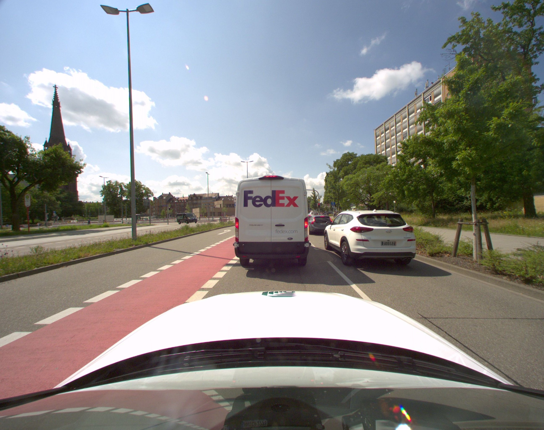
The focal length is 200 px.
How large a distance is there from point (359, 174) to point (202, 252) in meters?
28.8

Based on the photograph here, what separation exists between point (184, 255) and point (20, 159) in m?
28.3

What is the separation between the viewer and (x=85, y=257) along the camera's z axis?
6.92m

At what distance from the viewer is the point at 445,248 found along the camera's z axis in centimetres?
671

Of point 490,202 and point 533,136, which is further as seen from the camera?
point 490,202

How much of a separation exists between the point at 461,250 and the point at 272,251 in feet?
20.3

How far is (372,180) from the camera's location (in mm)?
28484

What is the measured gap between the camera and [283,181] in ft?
17.6

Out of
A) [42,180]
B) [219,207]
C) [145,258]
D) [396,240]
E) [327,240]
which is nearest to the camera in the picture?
[396,240]

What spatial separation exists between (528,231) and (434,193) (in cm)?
988

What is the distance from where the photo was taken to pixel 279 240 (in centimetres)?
521

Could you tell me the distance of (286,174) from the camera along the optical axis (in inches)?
210

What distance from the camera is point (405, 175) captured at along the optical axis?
1605 centimetres

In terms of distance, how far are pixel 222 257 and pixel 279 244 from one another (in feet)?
9.91

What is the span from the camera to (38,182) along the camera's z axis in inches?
883

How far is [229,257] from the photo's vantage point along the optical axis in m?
7.24

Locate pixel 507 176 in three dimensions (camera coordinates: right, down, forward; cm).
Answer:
(1442, -226, 1266)

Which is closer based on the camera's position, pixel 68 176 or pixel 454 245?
pixel 454 245

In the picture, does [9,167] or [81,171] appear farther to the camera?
[81,171]

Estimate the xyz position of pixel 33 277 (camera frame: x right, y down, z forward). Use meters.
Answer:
(-6.12, 1.58, 5.14)

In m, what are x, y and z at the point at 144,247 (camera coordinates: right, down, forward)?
(-6.20, 1.58, 9.63)

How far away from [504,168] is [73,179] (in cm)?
4017

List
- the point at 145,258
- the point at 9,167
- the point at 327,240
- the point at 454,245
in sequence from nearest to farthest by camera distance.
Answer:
the point at 454,245 → the point at 145,258 → the point at 327,240 → the point at 9,167
